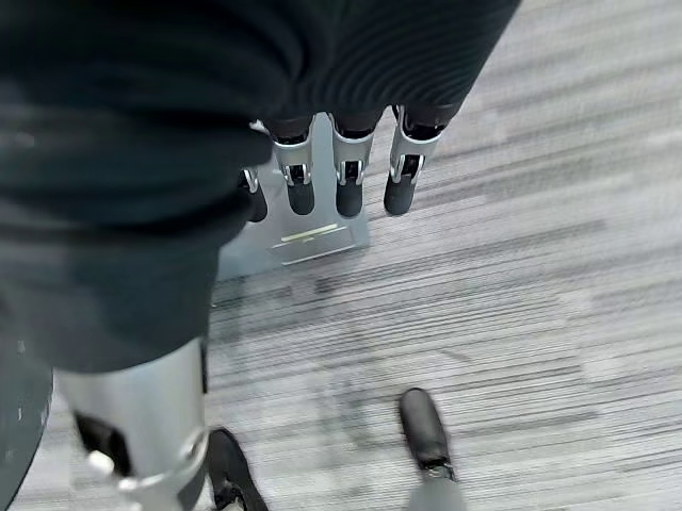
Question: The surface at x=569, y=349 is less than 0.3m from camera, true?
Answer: No.

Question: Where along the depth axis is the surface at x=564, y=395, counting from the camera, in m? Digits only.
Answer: 0.529

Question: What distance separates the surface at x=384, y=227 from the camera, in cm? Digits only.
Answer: 62.6

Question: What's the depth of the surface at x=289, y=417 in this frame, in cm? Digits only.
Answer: 59.1

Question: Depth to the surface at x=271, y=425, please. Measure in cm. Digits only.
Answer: 59.4

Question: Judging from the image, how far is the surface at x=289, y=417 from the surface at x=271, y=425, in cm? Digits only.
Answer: 3.5

